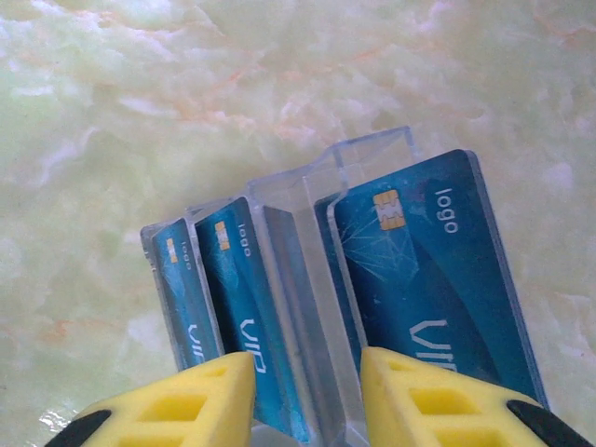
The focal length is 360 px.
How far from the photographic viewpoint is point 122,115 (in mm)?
190

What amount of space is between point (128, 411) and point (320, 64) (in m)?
0.192

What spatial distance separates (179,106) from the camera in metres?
0.194

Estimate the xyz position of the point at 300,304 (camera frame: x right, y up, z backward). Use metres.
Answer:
(0.000, -0.028, -0.128)

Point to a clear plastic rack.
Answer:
[299,242]

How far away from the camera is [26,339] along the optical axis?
0.176 meters

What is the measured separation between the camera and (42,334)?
0.177 m

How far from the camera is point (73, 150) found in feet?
0.609

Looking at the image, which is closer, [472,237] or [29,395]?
[472,237]

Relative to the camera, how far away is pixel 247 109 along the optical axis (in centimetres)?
19.8

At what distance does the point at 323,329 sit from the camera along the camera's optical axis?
13.3 cm

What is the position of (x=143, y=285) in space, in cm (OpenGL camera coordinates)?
(-8.0, -3.1, -18.4)

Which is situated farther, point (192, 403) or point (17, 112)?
point (17, 112)

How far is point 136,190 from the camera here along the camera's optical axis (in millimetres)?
188

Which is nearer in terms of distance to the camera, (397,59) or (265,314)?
(265,314)

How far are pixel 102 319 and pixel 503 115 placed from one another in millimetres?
250

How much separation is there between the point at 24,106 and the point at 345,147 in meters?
0.169

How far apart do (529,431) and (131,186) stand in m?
0.188
